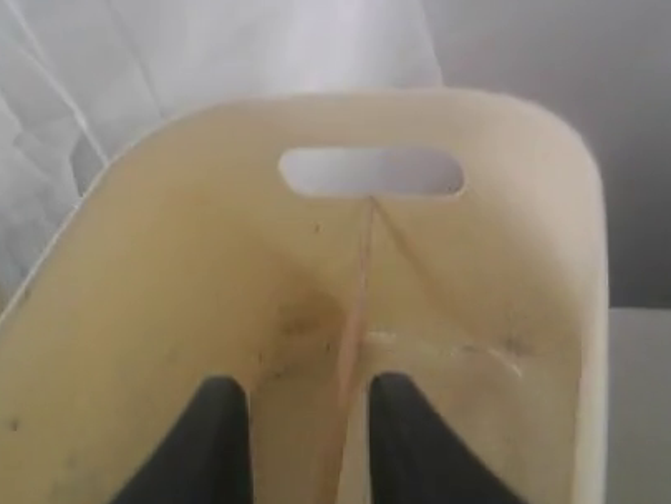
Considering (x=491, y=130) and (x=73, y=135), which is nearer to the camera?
(x=491, y=130)

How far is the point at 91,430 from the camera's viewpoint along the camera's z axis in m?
0.298

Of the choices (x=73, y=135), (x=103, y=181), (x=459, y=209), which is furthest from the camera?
(x=73, y=135)

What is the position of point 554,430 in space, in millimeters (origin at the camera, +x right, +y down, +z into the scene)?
(92, 75, 356)

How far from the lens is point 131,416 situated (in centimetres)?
32.7

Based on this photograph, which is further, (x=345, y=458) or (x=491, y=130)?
(x=345, y=458)

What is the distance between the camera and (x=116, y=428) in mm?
316

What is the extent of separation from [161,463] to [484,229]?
26.4 centimetres

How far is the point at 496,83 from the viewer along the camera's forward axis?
388 mm

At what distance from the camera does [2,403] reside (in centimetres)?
24.7

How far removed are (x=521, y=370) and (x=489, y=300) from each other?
0.034 m

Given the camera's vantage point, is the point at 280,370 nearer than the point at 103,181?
No

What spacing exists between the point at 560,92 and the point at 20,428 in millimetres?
272

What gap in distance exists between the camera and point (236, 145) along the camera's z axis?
0.328 meters

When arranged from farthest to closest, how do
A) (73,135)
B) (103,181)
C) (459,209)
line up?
1. (73,135)
2. (459,209)
3. (103,181)

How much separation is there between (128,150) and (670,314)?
25.7cm

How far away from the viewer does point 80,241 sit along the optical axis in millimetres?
274

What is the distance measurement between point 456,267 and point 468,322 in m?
0.033

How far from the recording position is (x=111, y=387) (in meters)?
0.308

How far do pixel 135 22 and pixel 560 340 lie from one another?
0.265m

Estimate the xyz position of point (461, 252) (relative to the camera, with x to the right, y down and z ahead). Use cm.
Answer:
(5.5, 0.0, 36.2)

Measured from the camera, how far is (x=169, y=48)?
1.405 ft

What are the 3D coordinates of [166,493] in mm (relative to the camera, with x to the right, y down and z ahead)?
(-18, 26, 90)
